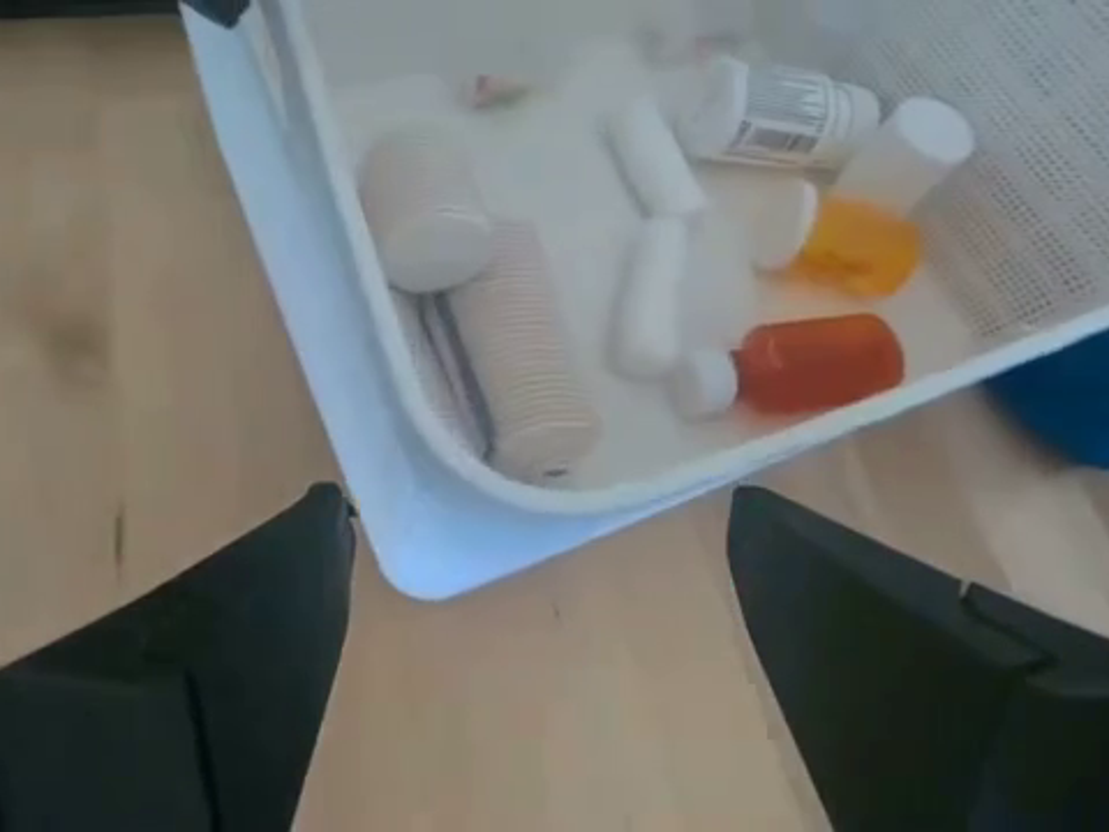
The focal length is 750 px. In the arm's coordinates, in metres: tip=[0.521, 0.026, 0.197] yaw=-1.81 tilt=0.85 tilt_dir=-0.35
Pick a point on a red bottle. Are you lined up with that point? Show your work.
Red bottle: pixel (819, 361)
Where the gripper would land, going straight down: (432, 700)
Error right in the image ≈ 0.170 m
Error up in the image ≈ 0.146 m
Image right, in the arm's axes = (cos(yaw), sin(yaw)) = (cos(-1.81), sin(-1.81)) = (-0.237, -0.972)
Image up, in the arm's axes = (-sin(yaw), cos(yaw)) = (0.972, -0.237)
Move = error right × image right + error up × image up = 0.170 × (-0.237, -0.972) + 0.146 × (0.972, -0.237) = (0.102, -0.200) m
Target = tip + move = (0.521, 0.026) + (0.102, -0.200) = (0.623, -0.174) m
Distance to move = √(0.102² + (-0.200)²) = 0.225 m
Lined up (within 0.02 m)? 0.225 ≥ 0.02, so no
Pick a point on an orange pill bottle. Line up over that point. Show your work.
Orange pill bottle: pixel (858, 239)
Where the gripper would land, going straight down: (432, 700)
Error right in the image ≈ 0.207 m
Error up in the image ≈ 0.218 m
Image right, in the arm's axes = (cos(yaw), sin(yaw)) = (cos(-1.81), sin(-1.81)) = (-0.237, -0.972)
Image up, in the arm's axes = (-sin(yaw), cos(yaw)) = (0.972, -0.237)
Move = error right × image right + error up × image up = 0.207 × (-0.237, -0.972) + 0.218 × (0.972, -0.237) = (0.163, -0.253) m
Target = tip + move = (0.521, 0.026) + (0.163, -0.253) = (0.684, -0.227) m
Distance to move = √(0.163² + (-0.253)²) = 0.301 m
Lined up before moving (within 0.02 m)? 0.301 ≥ 0.02, so no
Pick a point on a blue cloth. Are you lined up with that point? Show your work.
Blue cloth: pixel (1098, 396)
Where the gripper would land, going straight down: (432, 700)
Error right in the image ≈ 0.294 m
Error up in the image ≈ 0.128 m
Image right, in the arm's axes = (cos(yaw), sin(yaw)) = (cos(-1.81), sin(-1.81)) = (-0.237, -0.972)
Image up, in the arm's axes = (-sin(yaw), cos(yaw)) = (0.972, -0.237)
Move = error right × image right + error up × image up = 0.294 × (-0.237, -0.972) + 0.128 × (0.972, -0.237) = (0.055, -0.316) m
Target = tip + move = (0.521, 0.026) + (0.055, -0.316) = (0.576, -0.290) m
Distance to move = √(0.055² + (-0.316)²) = 0.321 m
Lined up (within 0.02 m)? 0.321 ≥ 0.02, so no
